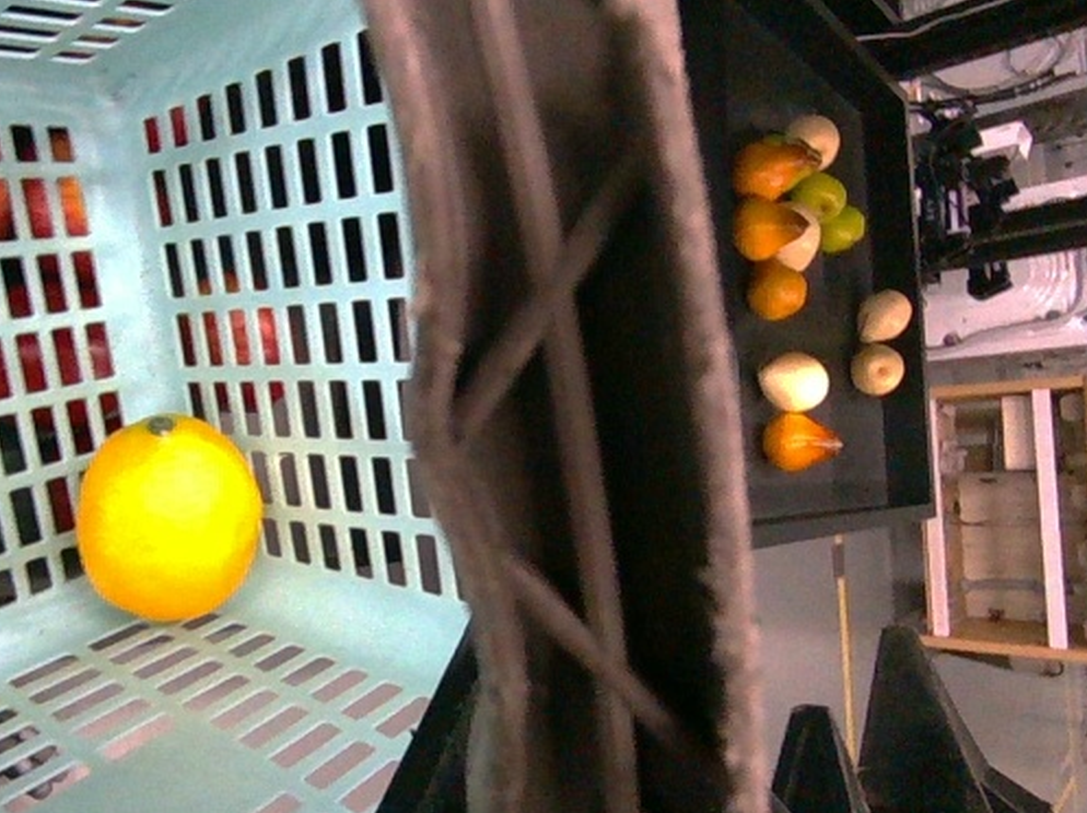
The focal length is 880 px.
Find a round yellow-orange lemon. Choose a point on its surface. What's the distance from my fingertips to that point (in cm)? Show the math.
Where the fingertips would meet: pixel (530, 630), depth ≈ 10.2 cm
Round yellow-orange lemon: pixel (167, 516), depth ≈ 29.7 cm
Ahead = object depth − fingertip depth = 29.7 − 10.2 = 19.5 cm
Right of the fingertips ≈ -10.7 cm
Down from the fingertips ≈ 0.3 cm
Total distance = √(ahead² + right² + down²) = √(19.5² + (-10.7)² + 0.3²) = 22.2 cm
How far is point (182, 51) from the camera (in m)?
0.29
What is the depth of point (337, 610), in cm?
32.4
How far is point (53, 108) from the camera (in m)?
0.30
